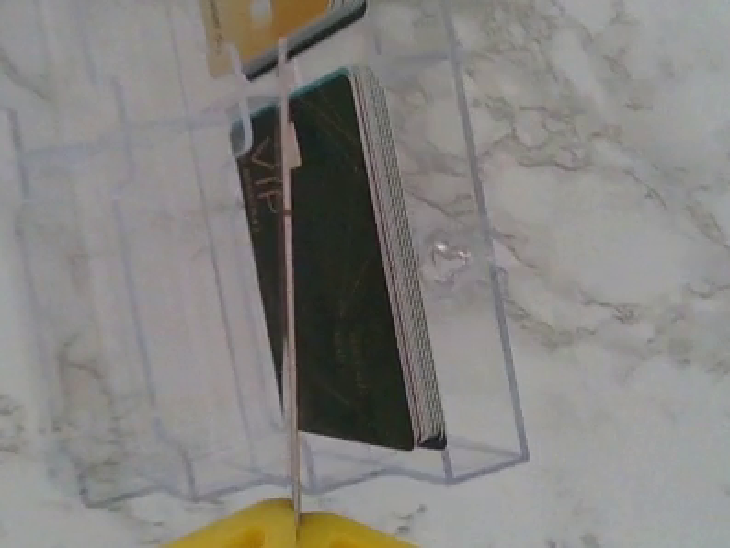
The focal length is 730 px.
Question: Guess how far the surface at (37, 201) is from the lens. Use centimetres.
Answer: 21.7 centimetres

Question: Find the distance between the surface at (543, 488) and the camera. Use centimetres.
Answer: 30.8 centimetres

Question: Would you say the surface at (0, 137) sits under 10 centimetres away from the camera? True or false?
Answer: False

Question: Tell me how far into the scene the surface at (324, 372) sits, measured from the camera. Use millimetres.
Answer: 182 millimetres

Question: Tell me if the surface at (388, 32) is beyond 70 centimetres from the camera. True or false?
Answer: False

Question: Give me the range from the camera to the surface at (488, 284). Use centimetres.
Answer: 30.0 centimetres

